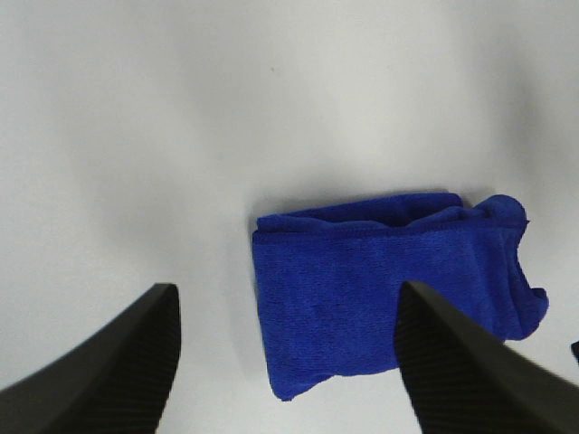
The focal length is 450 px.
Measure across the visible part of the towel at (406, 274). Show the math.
Actual span ≈ 17.9 cm
Edges: (258, 312), (518, 246)
Span in pixels = √((518 - 258)² + (312 - 246)²) = 268 px
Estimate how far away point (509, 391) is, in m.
0.070
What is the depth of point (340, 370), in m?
0.260
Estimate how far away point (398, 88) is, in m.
0.317
